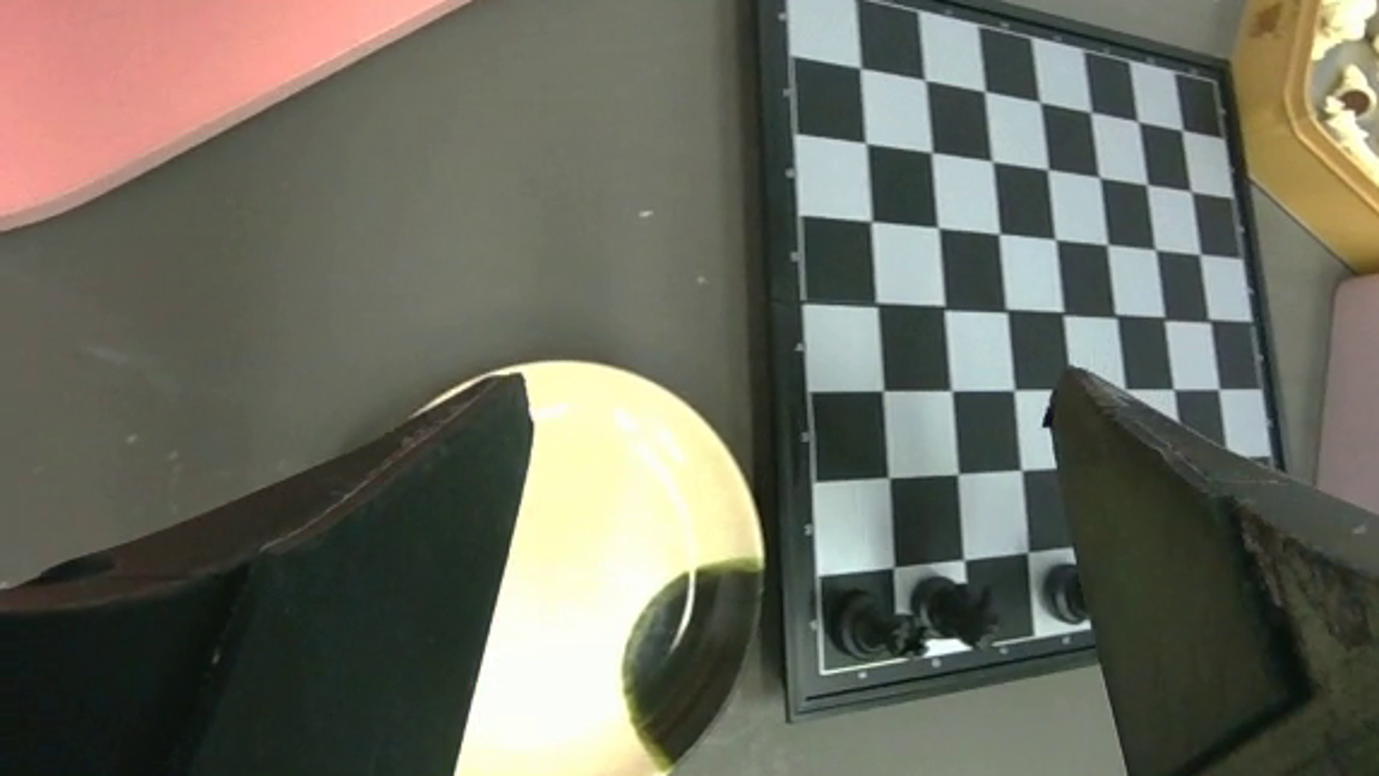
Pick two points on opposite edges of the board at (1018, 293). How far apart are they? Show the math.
Physical span: about 31.1 cm
Edges: (1005, 6), (1037, 671)
Span in pixels = sqrt((1037 - 1005)^2 + (671 - 6)^2) = 666 px
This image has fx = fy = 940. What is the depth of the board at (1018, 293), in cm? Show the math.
Distance = focal length * physical span / span in pixels = 940 * 31.1 / 666 = 43.9 cm
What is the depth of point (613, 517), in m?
0.34
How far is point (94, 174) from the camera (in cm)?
27.0
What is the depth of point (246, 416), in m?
0.30
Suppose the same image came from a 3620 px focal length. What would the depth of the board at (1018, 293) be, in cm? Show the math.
Distance = focal length * physical span / span in pixels = 3620 * 31.1 / 666 = 169.0 cm
